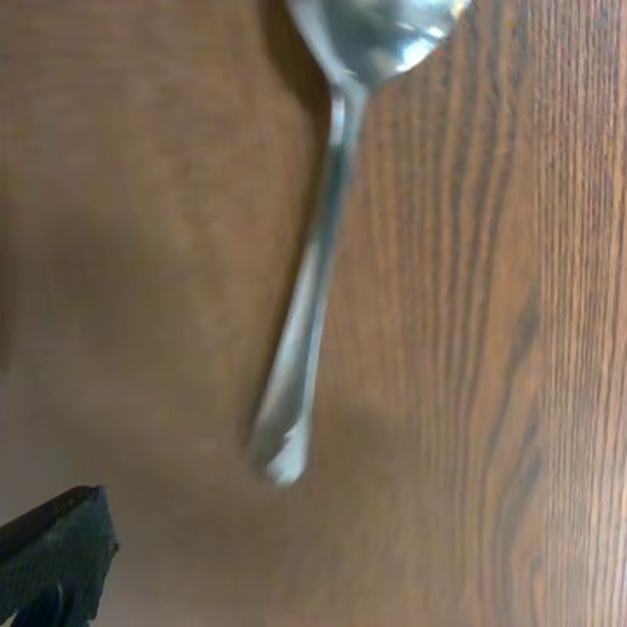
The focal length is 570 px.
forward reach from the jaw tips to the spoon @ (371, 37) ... 74 mm.
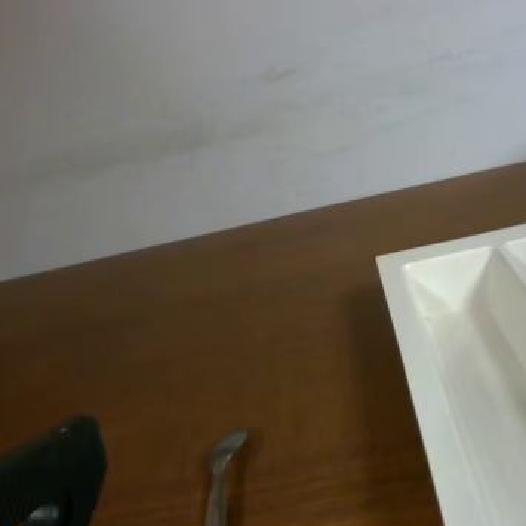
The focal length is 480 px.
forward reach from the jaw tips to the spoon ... 162 mm.
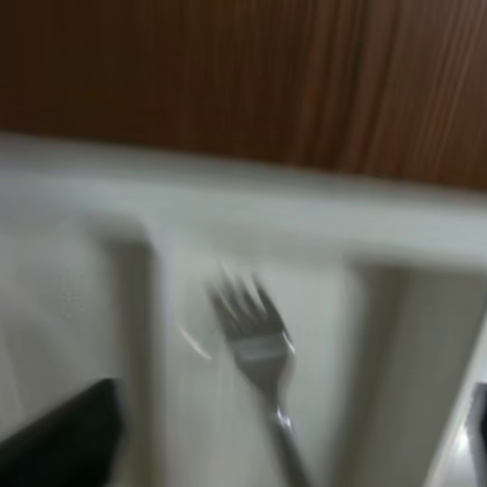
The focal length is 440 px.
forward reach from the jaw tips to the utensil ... 93 mm.
